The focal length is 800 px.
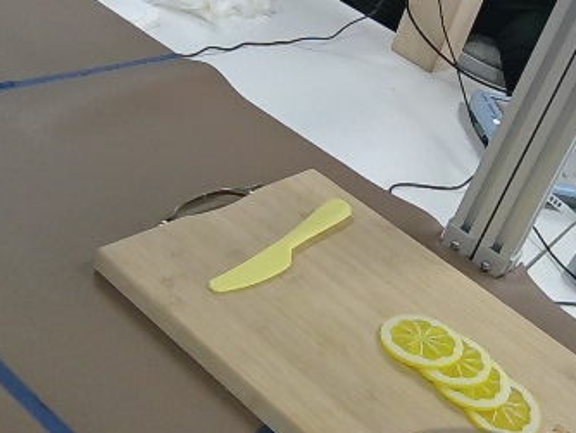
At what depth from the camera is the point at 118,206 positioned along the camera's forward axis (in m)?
0.636

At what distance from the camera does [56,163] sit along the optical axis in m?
0.658

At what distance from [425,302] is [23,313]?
0.926 ft

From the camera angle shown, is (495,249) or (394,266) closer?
(394,266)

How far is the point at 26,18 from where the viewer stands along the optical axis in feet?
2.795

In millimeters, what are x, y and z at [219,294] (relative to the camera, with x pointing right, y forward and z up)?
(-45, 557, -52)

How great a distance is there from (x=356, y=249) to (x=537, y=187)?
0.158m

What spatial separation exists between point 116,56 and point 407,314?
431 mm

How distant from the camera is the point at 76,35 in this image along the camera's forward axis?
0.851m

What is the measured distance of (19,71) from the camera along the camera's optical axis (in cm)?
75.9

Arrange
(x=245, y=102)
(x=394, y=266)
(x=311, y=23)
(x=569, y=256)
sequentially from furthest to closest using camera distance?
1. (x=311, y=23)
2. (x=569, y=256)
3. (x=245, y=102)
4. (x=394, y=266)

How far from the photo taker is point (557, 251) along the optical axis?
987 mm

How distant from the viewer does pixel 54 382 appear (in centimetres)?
48.5

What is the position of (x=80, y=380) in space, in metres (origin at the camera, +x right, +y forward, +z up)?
(-0.119, 0.491, -0.094)

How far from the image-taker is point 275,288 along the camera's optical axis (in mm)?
578

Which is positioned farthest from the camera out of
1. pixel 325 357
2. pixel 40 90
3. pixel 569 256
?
pixel 569 256

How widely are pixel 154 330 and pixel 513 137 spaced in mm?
318

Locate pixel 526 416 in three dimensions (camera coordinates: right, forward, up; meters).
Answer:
(0.161, 0.536, -0.135)

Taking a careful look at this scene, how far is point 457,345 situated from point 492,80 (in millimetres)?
1048

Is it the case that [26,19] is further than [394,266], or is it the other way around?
[26,19]

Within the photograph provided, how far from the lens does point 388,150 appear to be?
1080mm

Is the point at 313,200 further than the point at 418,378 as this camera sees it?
Yes

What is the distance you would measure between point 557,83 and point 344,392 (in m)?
0.289
